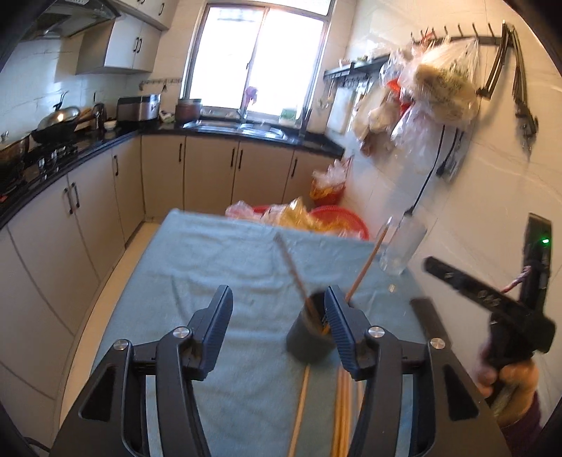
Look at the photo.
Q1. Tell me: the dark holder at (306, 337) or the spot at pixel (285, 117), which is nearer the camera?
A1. The dark holder at (306, 337).

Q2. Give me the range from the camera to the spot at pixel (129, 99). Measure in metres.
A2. Around 0.979 metres.

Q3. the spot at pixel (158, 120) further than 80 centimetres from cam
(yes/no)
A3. Yes.

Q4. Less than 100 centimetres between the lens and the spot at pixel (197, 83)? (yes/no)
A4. No.

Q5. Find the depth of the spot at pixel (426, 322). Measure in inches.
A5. Around 15.4 inches.

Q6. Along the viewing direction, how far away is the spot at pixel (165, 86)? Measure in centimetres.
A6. Around 138.5 centimetres.

